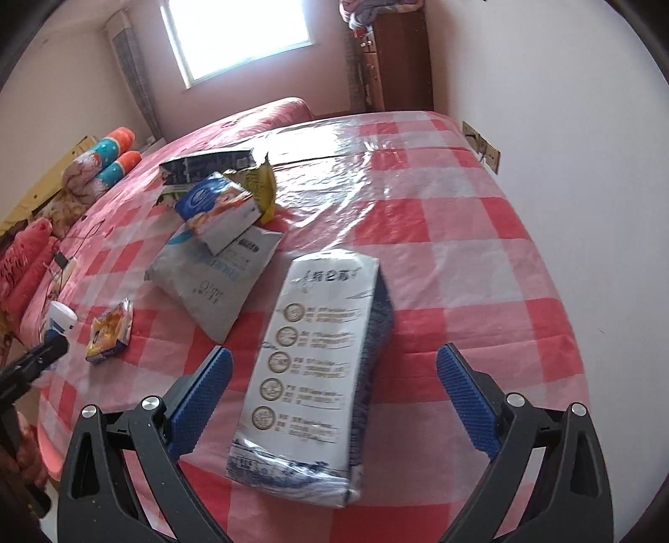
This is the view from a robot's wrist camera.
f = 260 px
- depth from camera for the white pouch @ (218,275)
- 17.6 cm.
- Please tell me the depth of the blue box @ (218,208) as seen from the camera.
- 18.0 cm.
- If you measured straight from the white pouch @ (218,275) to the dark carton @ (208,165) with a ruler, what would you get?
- 19.0 cm.
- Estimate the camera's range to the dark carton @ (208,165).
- 27.8 cm.
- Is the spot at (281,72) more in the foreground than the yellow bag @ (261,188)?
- No.
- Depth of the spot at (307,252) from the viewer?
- 19.9 cm.
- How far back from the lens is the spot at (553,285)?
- 13.7 cm.
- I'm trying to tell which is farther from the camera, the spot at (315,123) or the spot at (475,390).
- The spot at (315,123).
